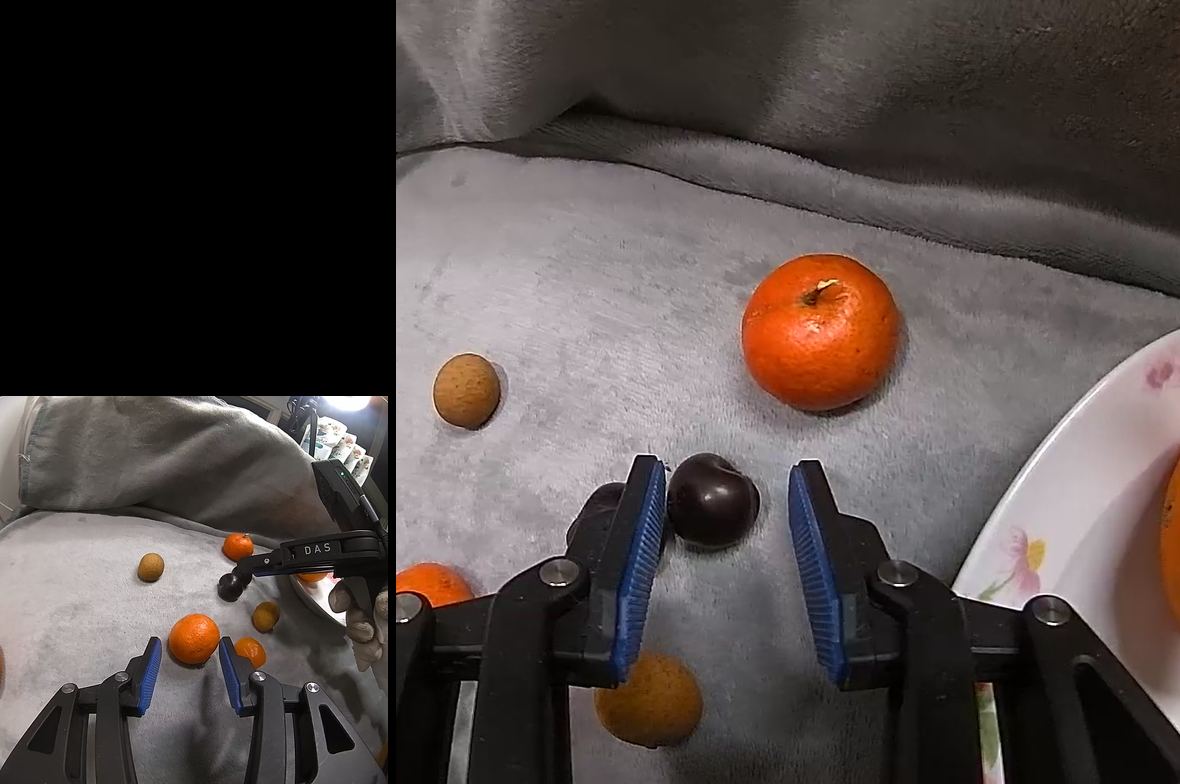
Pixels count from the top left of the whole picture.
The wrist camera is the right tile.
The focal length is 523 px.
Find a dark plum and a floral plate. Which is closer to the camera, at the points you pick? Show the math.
Dark plum: pixel (714, 513), depth ≈ 12.4 cm
Floral plate: pixel (1082, 475), depth ≈ 9.0 cm
Comparison: 9.0 < 12.4
Answer: floral plate
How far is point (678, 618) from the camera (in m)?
0.129
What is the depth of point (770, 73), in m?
0.152
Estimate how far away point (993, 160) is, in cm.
12.9
